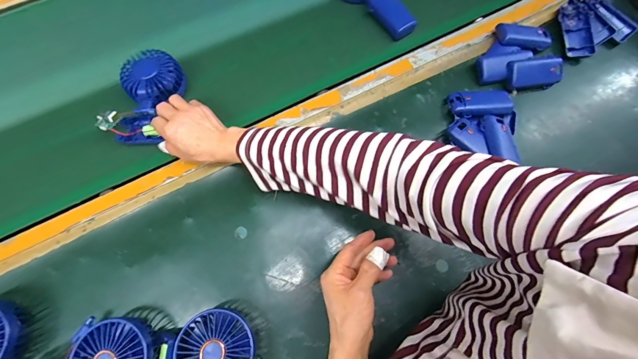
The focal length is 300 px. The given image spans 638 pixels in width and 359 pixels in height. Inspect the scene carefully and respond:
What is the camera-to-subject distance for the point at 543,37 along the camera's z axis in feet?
1.701

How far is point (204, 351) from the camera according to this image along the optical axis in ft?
1.086

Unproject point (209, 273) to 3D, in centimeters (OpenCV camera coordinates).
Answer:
(-14.3, 12.3, 39.6)

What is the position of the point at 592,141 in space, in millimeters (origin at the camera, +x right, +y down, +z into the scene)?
(436, -61, 482)

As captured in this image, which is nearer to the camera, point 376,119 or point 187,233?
point 187,233

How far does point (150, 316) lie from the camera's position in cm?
39.5

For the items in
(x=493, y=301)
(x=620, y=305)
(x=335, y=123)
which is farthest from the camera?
(x=335, y=123)

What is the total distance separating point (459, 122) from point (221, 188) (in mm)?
355

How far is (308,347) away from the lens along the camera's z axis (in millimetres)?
376

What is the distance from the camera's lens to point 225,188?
0.423 meters

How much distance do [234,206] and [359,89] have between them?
26.7 cm

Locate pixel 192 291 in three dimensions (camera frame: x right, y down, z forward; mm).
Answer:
(-163, 144, 390)

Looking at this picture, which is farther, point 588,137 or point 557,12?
point 557,12

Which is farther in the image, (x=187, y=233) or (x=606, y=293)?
(x=187, y=233)

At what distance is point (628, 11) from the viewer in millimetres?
576

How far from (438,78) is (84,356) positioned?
0.607m

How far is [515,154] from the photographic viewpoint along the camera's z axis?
1.383 ft

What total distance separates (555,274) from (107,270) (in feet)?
1.571

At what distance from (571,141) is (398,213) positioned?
0.379 m

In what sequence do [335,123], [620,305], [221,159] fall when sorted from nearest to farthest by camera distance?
[620,305], [221,159], [335,123]

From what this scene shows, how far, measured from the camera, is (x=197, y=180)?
1.398 feet

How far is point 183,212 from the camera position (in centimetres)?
41.6

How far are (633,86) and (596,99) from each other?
3.39 inches
